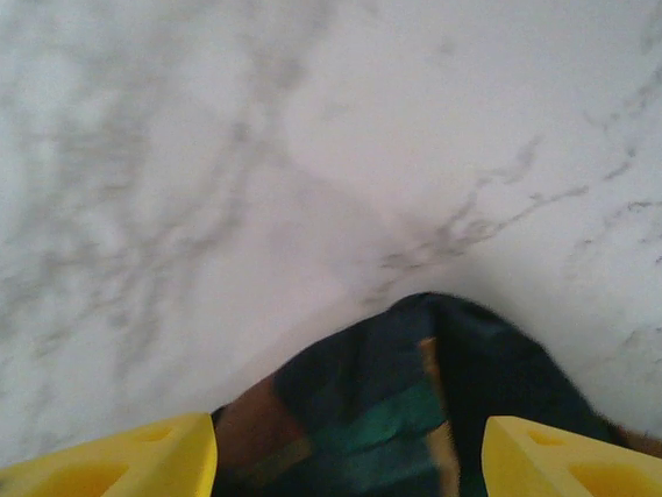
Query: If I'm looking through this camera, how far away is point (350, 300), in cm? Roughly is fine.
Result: 21 cm
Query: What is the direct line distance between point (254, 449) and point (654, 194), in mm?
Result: 199 mm
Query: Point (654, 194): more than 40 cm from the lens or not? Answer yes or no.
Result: no
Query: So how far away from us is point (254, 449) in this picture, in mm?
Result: 219 mm
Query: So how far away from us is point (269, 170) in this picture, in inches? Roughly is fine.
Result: 9 in
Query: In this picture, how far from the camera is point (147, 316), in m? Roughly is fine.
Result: 0.28 m
